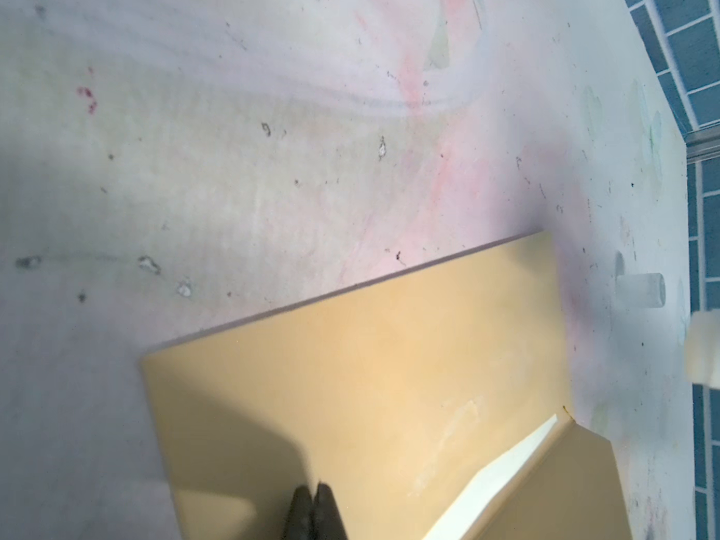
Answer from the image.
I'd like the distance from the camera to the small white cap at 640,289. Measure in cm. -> 31.2 cm.
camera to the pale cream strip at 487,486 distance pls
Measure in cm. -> 15.6 cm.
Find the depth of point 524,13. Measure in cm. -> 23.1 cm.
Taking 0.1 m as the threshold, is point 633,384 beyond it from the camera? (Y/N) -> Y.
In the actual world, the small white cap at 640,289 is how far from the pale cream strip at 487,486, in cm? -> 23.7 cm.
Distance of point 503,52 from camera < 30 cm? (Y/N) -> Y.
